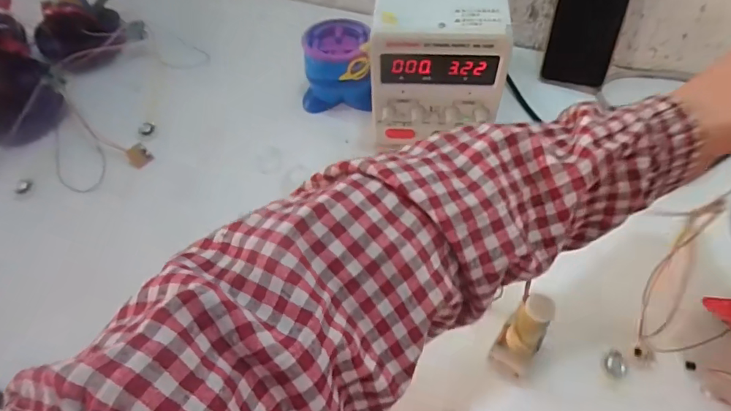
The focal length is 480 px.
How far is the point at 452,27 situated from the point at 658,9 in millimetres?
286

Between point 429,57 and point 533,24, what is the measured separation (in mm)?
247

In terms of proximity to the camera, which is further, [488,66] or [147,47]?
[147,47]

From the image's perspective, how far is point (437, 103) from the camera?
0.490m

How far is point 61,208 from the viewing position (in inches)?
21.38

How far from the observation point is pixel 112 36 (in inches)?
25.81

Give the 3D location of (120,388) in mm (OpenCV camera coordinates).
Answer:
(-73, 54, 144)

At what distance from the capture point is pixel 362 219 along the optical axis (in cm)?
21.1

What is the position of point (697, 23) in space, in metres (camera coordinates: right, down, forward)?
(0.375, -0.205, 0.547)

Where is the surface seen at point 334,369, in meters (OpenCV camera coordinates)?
(-0.012, 0.066, 0.194)

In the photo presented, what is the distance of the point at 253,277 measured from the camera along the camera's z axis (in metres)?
0.195

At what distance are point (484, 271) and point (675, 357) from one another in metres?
0.294

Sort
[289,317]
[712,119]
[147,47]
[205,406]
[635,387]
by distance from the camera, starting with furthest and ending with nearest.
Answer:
[147,47], [635,387], [712,119], [289,317], [205,406]

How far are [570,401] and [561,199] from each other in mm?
243

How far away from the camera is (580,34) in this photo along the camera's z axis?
56.2 cm

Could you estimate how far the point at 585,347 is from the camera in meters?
0.414

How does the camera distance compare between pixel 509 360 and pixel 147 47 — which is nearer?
pixel 509 360

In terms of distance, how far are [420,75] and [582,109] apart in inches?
9.09

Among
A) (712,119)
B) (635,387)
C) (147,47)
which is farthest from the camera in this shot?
(147,47)

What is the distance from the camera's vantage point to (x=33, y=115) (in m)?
0.574

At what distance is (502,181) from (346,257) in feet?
0.272

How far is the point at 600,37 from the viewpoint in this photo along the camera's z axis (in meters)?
0.554

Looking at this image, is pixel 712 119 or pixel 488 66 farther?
pixel 488 66
